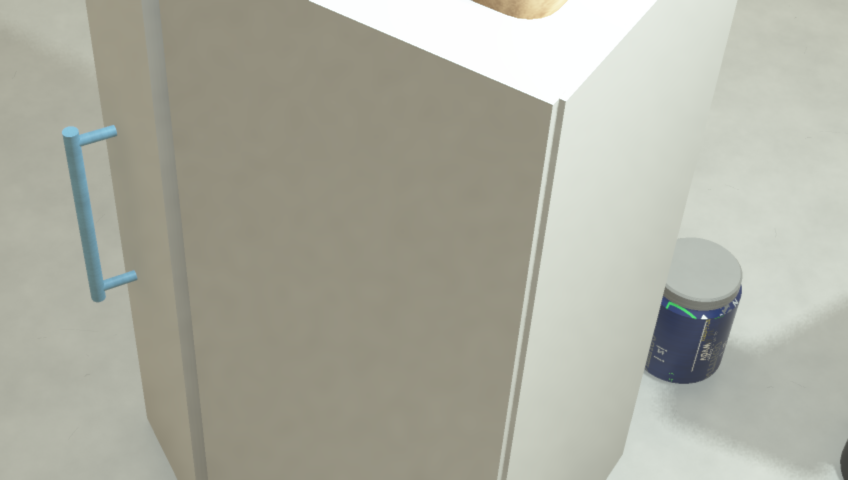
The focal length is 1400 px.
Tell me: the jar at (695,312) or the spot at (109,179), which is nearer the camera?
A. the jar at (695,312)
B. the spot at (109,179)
A
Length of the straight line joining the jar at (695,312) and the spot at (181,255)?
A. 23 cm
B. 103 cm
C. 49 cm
C
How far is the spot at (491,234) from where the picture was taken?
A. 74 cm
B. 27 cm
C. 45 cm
A
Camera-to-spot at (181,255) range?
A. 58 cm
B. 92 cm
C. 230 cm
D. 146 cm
B
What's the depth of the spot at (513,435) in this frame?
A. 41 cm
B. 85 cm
B
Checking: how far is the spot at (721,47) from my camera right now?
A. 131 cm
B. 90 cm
B
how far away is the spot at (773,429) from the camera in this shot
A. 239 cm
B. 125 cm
B
